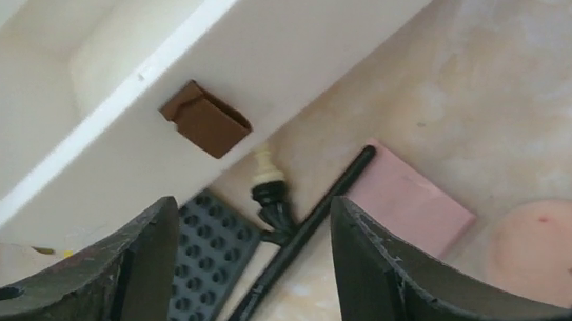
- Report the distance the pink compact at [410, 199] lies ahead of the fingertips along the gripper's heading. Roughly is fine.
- I'd say 5 centimetres.
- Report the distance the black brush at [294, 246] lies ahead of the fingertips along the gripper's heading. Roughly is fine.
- I'd say 5 centimetres.
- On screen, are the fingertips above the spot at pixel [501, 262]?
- Yep.
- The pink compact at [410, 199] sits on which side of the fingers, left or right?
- Easy: right.
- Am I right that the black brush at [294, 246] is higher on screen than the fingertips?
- Nope.
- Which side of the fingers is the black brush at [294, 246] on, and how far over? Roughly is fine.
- Close to 2 centimetres right.
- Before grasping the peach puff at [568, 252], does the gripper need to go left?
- Nope
